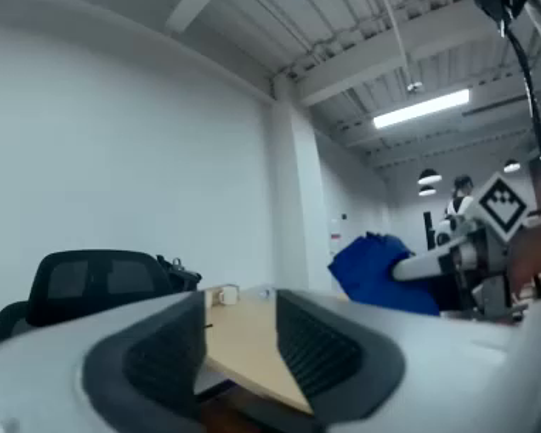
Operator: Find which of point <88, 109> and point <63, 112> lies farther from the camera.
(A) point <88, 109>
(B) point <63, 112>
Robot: (A) point <88, 109>
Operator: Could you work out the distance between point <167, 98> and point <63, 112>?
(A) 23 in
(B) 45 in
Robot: (A) 23 in
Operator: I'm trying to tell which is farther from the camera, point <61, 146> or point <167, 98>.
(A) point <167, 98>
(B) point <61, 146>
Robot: (A) point <167, 98>
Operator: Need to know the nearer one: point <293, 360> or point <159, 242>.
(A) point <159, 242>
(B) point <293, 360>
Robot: (B) point <293, 360>
